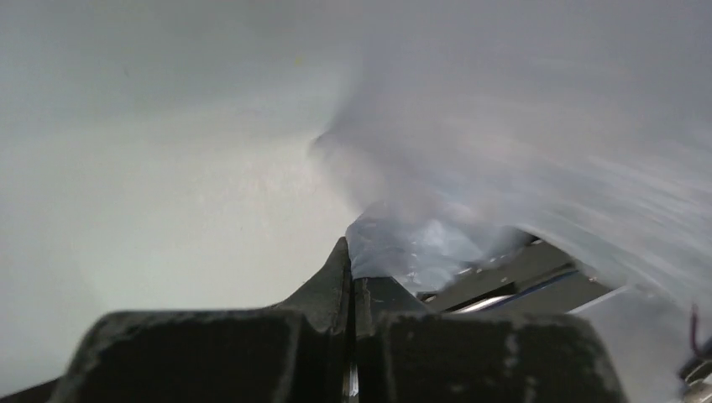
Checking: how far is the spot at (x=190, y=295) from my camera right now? 24.7 cm.
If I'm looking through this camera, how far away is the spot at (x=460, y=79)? 25.6 cm.
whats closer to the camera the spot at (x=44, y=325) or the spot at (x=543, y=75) The spot at (x=44, y=325).
